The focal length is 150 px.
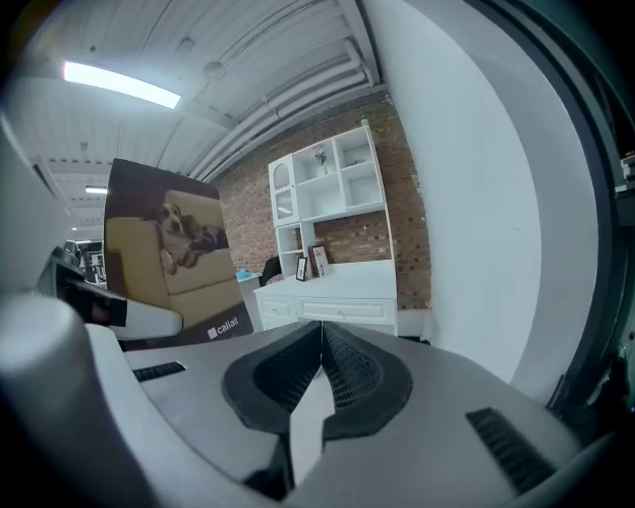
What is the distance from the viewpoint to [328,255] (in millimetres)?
1572

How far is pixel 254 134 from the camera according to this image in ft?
5.193

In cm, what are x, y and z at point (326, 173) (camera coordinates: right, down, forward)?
(7.3, -70.5, 125.1)

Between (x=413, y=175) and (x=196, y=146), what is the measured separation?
304.9 centimetres

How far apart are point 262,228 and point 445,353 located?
2.131m

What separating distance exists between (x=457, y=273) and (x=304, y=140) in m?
1.869

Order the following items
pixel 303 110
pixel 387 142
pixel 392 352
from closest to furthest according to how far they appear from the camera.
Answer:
pixel 392 352 < pixel 387 142 < pixel 303 110

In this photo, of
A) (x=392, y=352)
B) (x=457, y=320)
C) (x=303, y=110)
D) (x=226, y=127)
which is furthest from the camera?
(x=226, y=127)

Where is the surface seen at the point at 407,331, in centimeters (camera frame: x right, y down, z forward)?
(84.7, 74.2, 125.2)

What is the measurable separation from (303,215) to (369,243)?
0.654m

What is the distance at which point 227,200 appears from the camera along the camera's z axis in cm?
230.5

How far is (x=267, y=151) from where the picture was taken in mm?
1792

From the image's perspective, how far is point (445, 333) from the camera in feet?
2.447

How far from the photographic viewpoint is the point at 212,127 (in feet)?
5.040

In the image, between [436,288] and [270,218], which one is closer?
[436,288]

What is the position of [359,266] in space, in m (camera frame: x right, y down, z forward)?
(0.383, 0.113, 1.367)

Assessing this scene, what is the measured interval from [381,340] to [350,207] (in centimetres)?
110.2

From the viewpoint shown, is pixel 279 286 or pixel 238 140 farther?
pixel 238 140

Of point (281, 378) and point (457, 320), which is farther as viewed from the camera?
point (457, 320)

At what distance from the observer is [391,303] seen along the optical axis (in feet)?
2.327

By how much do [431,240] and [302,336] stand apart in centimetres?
130.1

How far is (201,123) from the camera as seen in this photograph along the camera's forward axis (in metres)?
1.392

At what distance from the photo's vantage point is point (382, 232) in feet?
4.259
